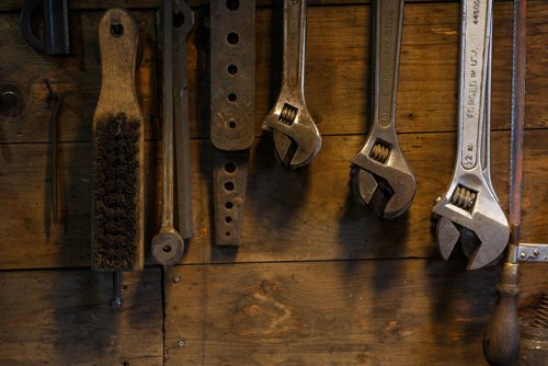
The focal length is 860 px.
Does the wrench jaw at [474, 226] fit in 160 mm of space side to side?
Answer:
Yes.
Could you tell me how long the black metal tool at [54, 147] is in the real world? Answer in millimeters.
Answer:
142
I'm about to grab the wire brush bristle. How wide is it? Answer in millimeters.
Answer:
41
